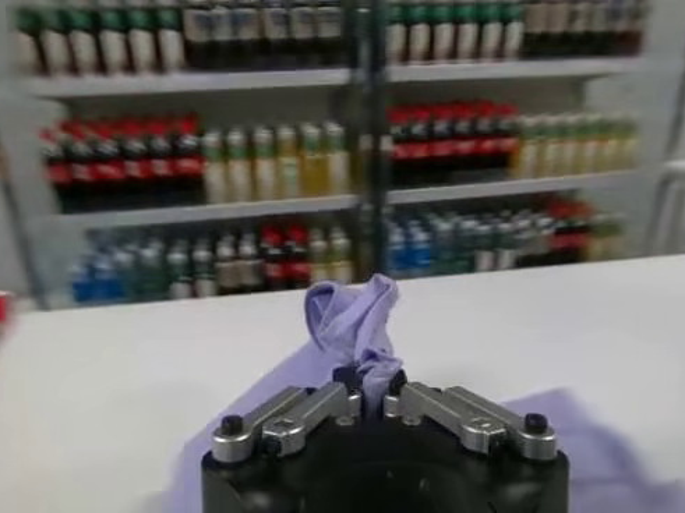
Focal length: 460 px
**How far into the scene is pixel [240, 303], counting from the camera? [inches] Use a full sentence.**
From the viewpoint of this photo, pixel [240, 303] is 24.1 in away.

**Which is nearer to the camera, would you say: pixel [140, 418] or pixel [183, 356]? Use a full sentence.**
Of pixel [140, 418] and pixel [183, 356], the one in front from the camera's view is pixel [140, 418].

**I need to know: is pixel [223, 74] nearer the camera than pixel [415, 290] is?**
No

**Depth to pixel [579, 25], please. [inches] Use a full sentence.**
The camera sees pixel [579, 25] at a depth of 54.8 in.

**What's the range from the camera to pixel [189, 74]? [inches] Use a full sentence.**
In this image, the depth of pixel [189, 74] is roughly 49.2 in.

